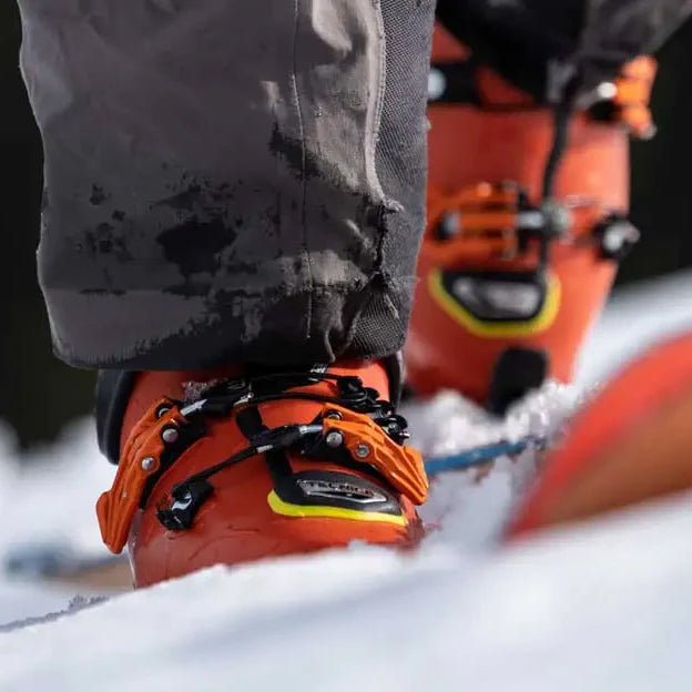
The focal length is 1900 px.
[INFO] the ski boot at <519, 225> depth value: 108 cm
[INFO] more remote of the yellow plastic trim at <329, 511> and the spot at pixel <629, 8>: the spot at pixel <629, 8>
[INFO] d(the yellow plastic trim at <329, 511>, the orange buckle bale at <135, 472>): 9 cm
